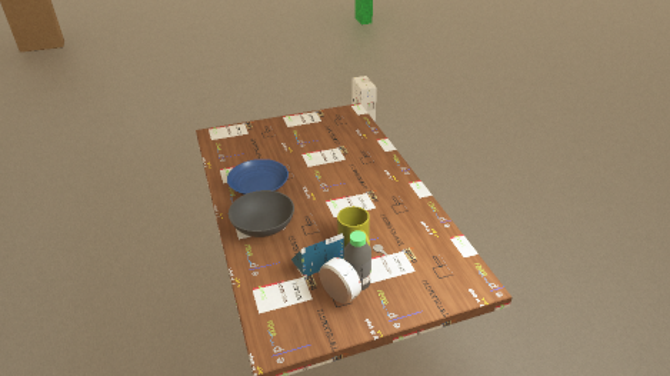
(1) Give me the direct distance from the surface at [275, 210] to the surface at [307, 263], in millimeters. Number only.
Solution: 216
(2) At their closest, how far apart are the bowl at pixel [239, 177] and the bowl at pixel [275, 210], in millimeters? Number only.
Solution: 13
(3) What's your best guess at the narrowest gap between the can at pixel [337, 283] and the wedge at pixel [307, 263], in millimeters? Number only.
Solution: 34
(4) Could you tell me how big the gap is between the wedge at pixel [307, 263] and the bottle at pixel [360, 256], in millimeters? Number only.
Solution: 35
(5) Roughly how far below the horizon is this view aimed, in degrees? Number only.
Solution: 37
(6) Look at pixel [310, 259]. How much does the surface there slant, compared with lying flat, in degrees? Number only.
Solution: 90
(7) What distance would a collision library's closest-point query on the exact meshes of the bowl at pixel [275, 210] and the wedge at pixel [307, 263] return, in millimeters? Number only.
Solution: 70
